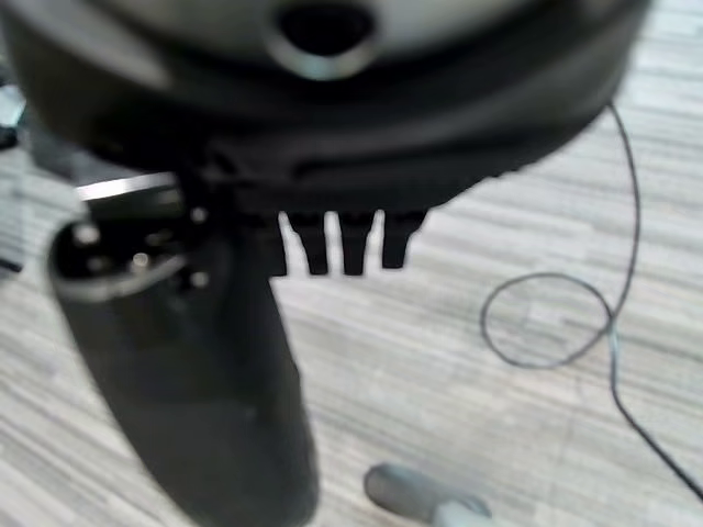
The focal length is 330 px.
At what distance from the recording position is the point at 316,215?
0.089 metres

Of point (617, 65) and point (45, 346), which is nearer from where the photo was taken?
point (617, 65)

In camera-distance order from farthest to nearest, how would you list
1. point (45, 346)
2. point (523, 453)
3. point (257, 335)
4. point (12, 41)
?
point (45, 346), point (523, 453), point (257, 335), point (12, 41)

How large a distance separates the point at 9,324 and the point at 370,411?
3.107 ft

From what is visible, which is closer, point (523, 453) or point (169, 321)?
point (169, 321)

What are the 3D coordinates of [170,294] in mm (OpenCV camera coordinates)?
(-30, 4, 56)

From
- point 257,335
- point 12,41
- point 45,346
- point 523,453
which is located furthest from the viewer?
point 45,346

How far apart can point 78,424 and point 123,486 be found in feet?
0.592

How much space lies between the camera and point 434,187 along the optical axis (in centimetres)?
6.5

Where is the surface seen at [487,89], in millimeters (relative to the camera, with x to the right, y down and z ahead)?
(20, -27, 49)

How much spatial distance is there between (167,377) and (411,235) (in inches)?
3.35

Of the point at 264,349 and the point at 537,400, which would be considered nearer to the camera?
the point at 264,349

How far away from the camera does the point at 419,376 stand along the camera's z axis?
0.599 meters

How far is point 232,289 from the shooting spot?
63 mm

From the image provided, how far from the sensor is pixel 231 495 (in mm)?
75

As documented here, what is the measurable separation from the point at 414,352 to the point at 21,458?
34.77 inches

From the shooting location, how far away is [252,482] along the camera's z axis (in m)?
0.076

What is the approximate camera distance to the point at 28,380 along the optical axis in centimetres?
76.9

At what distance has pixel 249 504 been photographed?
79mm

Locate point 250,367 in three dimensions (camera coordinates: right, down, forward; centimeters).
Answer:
(-2.1, 1.9, 6.9)

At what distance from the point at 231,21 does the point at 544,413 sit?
0.654 meters

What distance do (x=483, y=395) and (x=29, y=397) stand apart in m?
0.990

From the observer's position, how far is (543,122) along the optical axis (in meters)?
0.055
